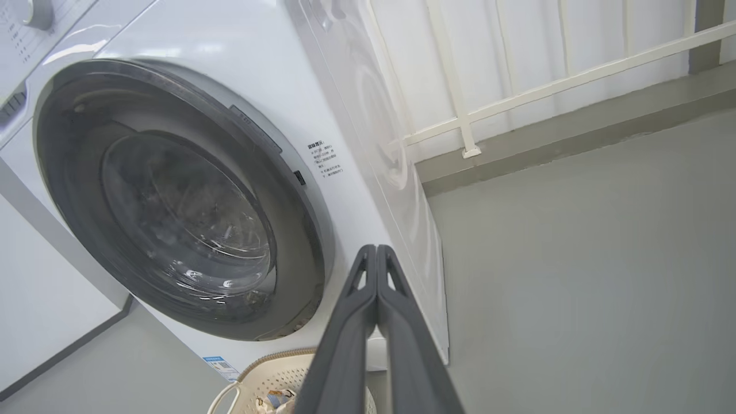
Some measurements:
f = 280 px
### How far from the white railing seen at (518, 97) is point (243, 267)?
1.059 m.

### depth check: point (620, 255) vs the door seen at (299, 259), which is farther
Point (620, 255).

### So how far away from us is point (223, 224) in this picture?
0.493 m.

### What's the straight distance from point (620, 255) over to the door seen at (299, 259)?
0.668 m.

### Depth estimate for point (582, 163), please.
0.935 m.

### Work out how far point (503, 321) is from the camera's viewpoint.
0.588 m.

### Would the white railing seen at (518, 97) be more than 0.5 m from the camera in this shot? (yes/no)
Yes.

